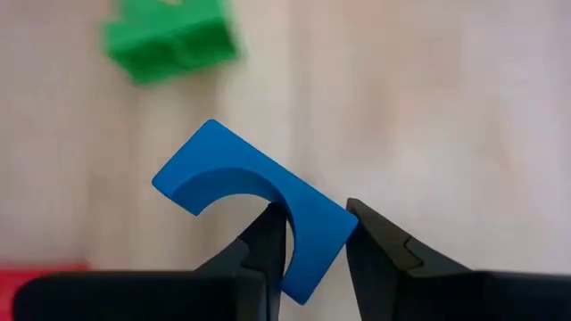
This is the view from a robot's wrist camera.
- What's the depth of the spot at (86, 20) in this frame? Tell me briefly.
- The spot at (86, 20) sits about 17.7 centimeters away.
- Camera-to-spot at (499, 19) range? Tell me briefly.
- Depth: 16.8 centimeters.
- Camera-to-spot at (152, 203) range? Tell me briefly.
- Close to 15.8 centimeters.
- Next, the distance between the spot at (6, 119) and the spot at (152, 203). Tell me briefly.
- Straight line: 10.4 centimeters.
